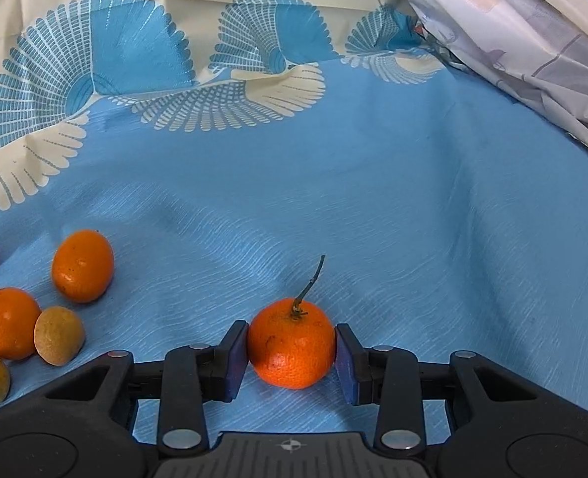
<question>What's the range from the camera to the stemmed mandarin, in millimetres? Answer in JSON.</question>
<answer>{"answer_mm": 119}</answer>
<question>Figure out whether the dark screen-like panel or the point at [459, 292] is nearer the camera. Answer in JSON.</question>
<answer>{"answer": null}</answer>
